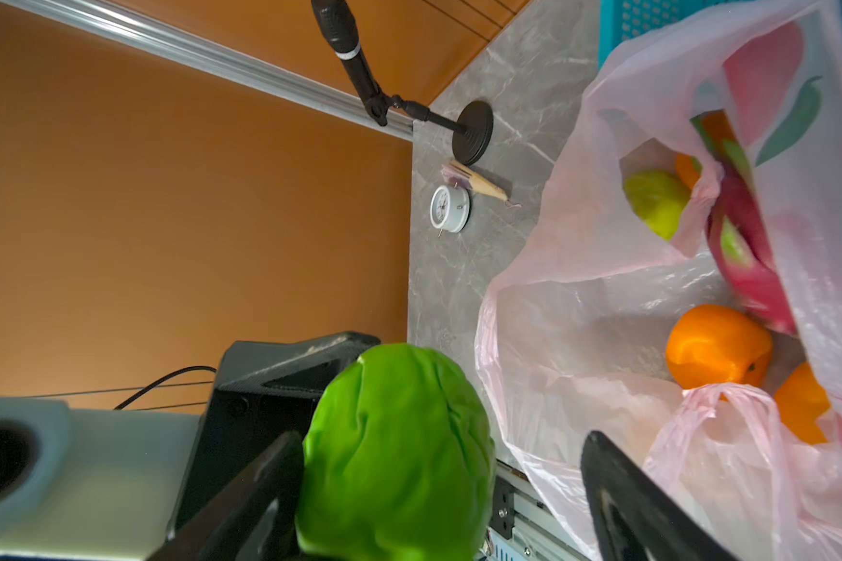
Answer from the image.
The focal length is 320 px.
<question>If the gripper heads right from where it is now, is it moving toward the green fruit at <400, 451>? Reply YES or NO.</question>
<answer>NO</answer>
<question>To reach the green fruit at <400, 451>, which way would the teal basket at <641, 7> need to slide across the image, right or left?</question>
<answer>Left</answer>
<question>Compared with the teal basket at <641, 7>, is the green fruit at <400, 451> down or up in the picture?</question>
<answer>Down</answer>
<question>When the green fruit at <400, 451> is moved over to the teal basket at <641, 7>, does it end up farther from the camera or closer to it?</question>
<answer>Farther</answer>
